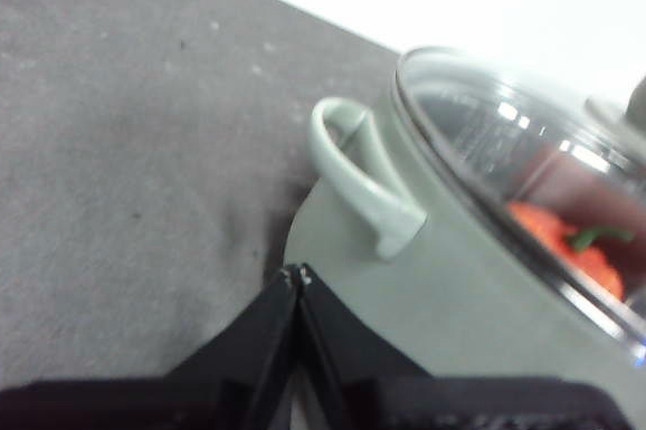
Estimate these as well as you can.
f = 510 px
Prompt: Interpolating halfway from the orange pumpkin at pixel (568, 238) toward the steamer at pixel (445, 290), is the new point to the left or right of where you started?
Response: left

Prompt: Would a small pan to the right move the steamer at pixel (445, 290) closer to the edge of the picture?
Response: no

